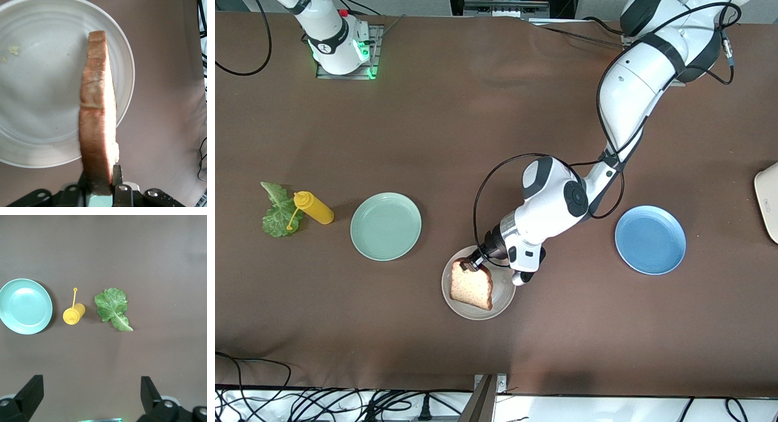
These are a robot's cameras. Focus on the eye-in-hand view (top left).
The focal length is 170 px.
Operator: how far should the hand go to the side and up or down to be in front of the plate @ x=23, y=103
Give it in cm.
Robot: 9.1 cm left; 6.6 cm up
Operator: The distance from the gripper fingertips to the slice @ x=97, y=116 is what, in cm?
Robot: 9.2 cm
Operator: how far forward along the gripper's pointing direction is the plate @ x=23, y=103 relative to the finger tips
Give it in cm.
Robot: 3.6 cm
